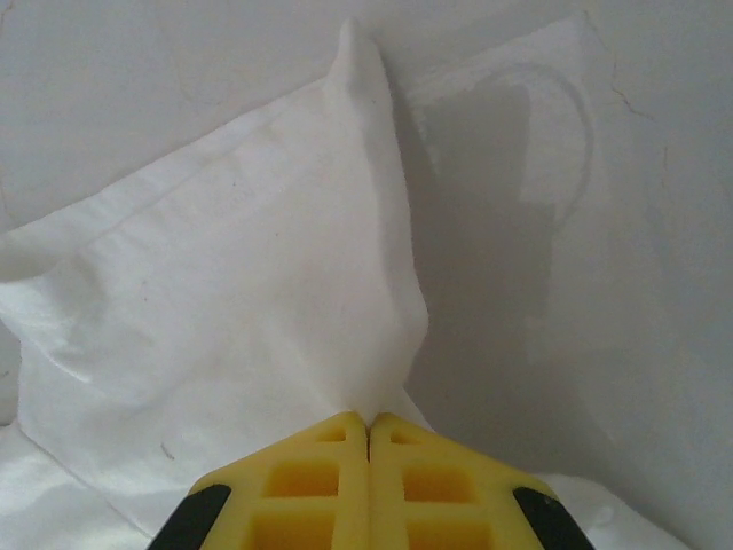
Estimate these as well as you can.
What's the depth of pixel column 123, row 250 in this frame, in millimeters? 166
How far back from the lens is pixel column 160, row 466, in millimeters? 179
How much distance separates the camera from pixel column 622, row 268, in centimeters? 13.0
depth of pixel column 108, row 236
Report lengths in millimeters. 166
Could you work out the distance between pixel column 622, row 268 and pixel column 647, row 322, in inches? 0.7
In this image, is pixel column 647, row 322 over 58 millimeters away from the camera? yes
